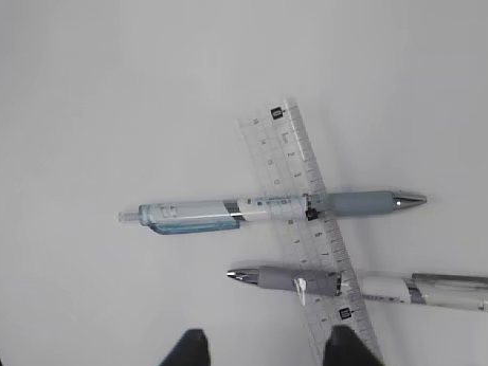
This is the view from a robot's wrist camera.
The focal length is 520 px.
1. A curtain drawn across the picture starting from the right side would cover which first, the blue pen at (193,215) or the grey pen at (393,288)?
the grey pen
2. If the gripper pulled the grey pen at (393,288) sideways toward itself, which way would the grey pen at (393,288) slide, left or right, from the camera's view?
left
3. Which way would a fan aimed from the ruler at (313,249) at the blue pen at (193,215) push the air, right or left as seen by the camera?
left
